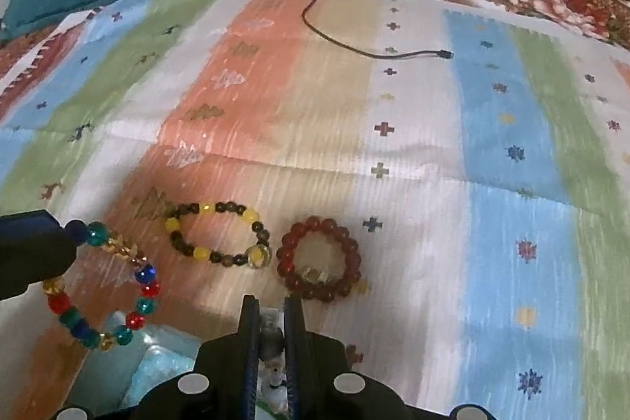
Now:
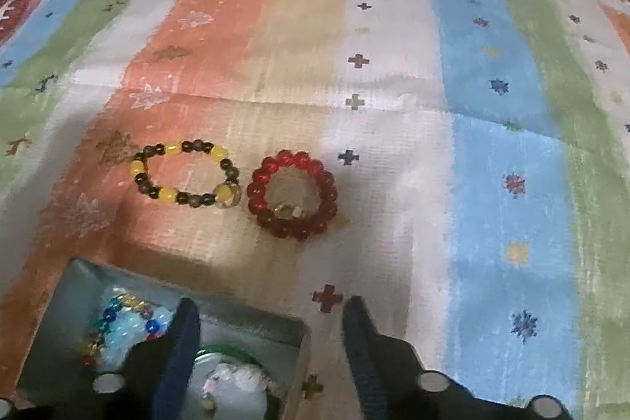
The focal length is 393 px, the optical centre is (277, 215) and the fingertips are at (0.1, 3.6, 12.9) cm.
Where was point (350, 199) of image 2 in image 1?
[372, 265]
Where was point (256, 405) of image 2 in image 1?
out of view
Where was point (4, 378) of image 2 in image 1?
[33, 414]
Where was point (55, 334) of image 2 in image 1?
[93, 378]
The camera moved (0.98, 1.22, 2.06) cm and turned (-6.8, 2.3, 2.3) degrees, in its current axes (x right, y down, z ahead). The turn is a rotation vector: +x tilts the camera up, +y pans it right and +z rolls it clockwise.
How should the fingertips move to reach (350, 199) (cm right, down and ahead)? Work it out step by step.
Match in image 1: (372, 265)
Lens distortion: too large to triangulate
Depth ~ 28.0 cm
Right of the camera = (x - centre x) * depth / focal length = (350 - 277) * 28.0 / 393 = 5.2 cm
Down from the camera = (y - centre y) * depth / focal length = (199 - 215) * 28.0 / 393 = -1.1 cm
Offset = (right, down, depth) - fingertips = (5.2, -1.1, 28.0) - (0.1, 3.6, 12.9) = (5.1, -4.7, 15.1) cm
Between the fingers? no
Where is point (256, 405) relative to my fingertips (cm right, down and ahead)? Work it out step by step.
Match in image 1: out of view, so can't triangulate
Depth ~ 20.9 cm
Right of the camera ~ -1.2 cm
Down from the camera ~ 11.0 cm
Offset = (right, down, depth) - fingertips = (-1.2, 11.0, 20.9) - (0.1, 3.6, 12.9) = (-1.3, 7.4, 8.0) cm
Between the fingers? no
